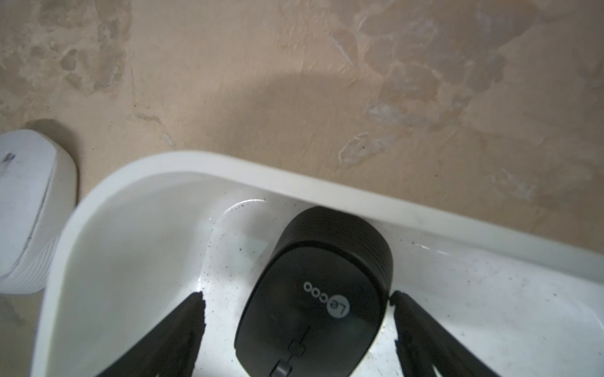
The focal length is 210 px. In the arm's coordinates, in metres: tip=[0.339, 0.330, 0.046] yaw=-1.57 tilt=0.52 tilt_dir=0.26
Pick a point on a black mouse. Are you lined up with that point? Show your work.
Black mouse: at (315, 307)
Where the gripper would land: (299, 307)
Error right in the image ≈ 0.008 m
Error up in the image ≈ 0.004 m
Image right, in the arm's axes = (cos(yaw), sin(yaw)) = (cos(-1.57), sin(-1.57)) = (0.001, -1.000)
Image up, in the arm's axes = (-sin(yaw), cos(yaw)) = (1.000, 0.001)
Move = error right × image right + error up × image up = 0.008 × (0.001, -1.000) + 0.004 × (1.000, 0.001) = (0.004, -0.008) m
Target = tip + move = (0.339, 0.330) + (0.004, -0.008) = (0.343, 0.322) m
Length of the move = √(0.004² + (-0.008)²) = 0.009 m
Lined up (within 0.02 m)? 0.009 < 0.02, so yes
